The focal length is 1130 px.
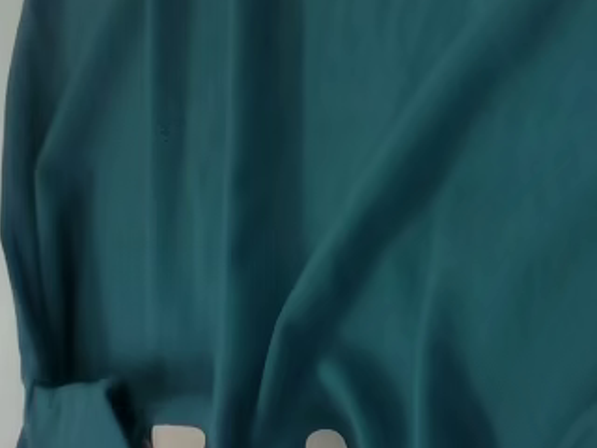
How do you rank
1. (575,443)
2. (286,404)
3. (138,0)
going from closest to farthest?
(575,443) → (286,404) → (138,0)

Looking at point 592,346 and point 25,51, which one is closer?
point 592,346

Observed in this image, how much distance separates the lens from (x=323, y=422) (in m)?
0.34

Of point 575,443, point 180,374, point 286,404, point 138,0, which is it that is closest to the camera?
point 575,443

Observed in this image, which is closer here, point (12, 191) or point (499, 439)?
point (499, 439)

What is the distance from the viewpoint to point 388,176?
0.32 meters

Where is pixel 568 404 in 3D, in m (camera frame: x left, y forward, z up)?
(-0.063, 0.262, -0.042)

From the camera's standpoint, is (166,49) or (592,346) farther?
(166,49)

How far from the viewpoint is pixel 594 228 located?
0.27m

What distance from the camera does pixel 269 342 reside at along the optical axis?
13.97 inches

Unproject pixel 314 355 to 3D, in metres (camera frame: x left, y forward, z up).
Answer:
(-0.005, 0.341, -0.040)

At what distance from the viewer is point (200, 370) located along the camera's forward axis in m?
0.41

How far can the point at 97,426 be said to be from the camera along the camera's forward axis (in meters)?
0.44

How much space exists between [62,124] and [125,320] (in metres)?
0.12

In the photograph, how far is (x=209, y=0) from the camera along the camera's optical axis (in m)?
0.46

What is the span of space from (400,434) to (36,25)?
375 millimetres

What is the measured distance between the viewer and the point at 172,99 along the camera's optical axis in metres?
0.47

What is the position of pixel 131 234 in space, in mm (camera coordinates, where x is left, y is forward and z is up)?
(70, 481, -4)

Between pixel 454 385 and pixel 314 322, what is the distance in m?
0.06

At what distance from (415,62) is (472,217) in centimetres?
6.5

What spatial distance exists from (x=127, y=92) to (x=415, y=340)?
0.24m

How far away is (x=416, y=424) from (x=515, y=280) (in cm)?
4.8

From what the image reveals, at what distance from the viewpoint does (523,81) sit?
0.955 feet
